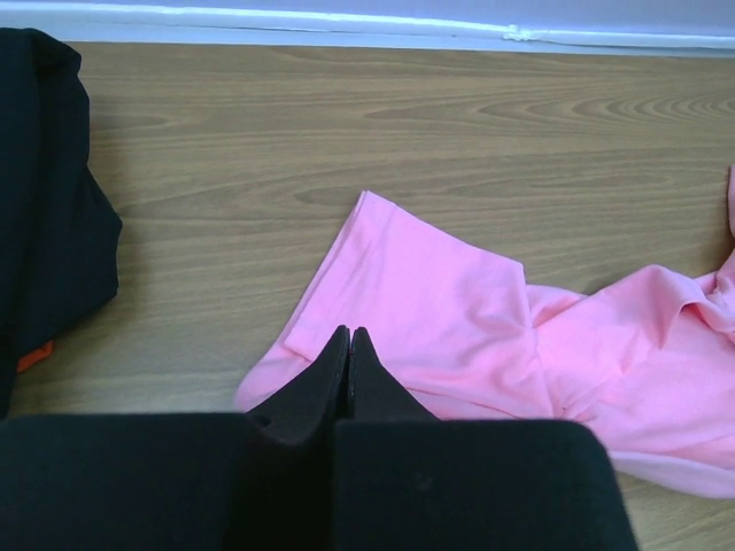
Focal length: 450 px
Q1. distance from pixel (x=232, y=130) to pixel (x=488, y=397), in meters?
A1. About 0.26 meters.

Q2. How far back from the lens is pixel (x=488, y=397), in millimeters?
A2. About 280 millimeters.

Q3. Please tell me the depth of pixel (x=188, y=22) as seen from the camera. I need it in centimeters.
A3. About 36 centimeters.

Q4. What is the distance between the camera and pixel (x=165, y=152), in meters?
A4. About 0.31 meters.

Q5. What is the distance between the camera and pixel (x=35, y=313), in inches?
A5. About 9 inches.

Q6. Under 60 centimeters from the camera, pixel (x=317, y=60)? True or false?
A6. True.

